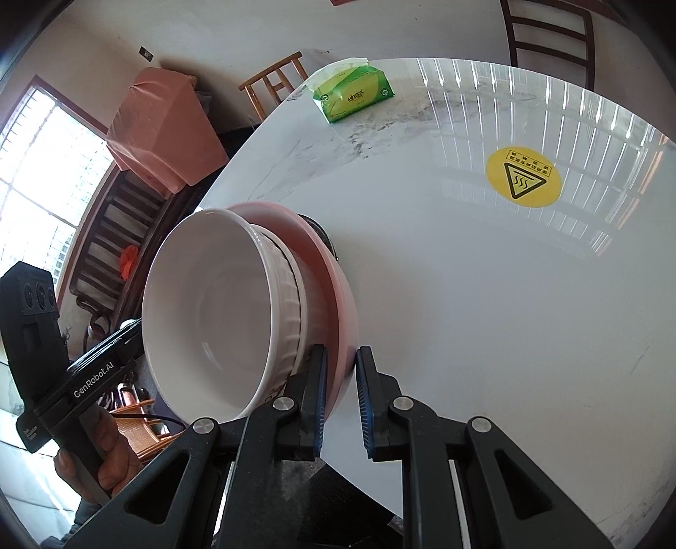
[request] Determine whether the spot at x=308, y=451 is positioned farther from the camera than the round yellow warning sticker near x=523, y=178. Reply YES or NO.
[reply] NO
[request] Does the camera see the spot at x=487, y=180 at a greater distance than the white bowl near x=211, y=296? Reply YES or NO.
[reply] YES
[request] How much distance separates the camera from the spot at x=178, y=341?
[reply] ~14.8 cm
[request] the depth at the spot at x=149, y=237?
[reply] ~186.6 cm
[request] need distance the round yellow warning sticker near x=523, y=178 to the white bowl near x=211, y=296
[reply] ~32.8 cm
[request] ok so the spot at x=431, y=150 and the spot at x=437, y=433, which one is further away from the camera in this shot
[reply] the spot at x=431, y=150
